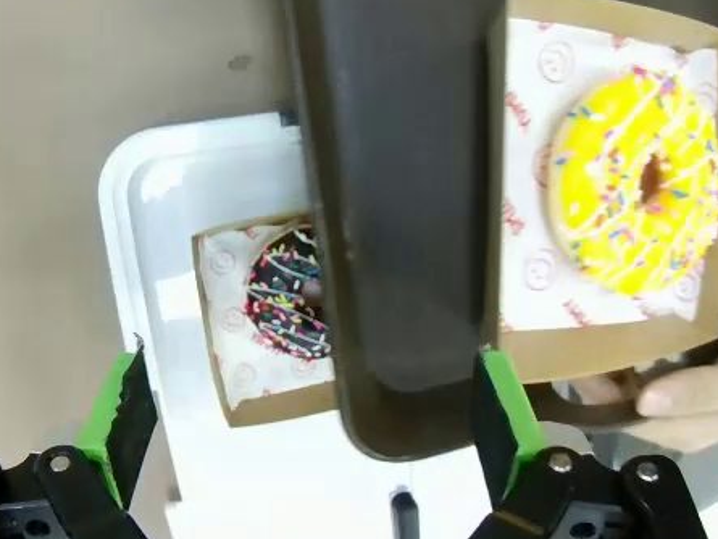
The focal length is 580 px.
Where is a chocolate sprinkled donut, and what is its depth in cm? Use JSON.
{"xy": [289, 323], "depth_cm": 38.4}
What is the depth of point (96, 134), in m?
0.391
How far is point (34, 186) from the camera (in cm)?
38.8
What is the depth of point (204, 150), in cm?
38.1
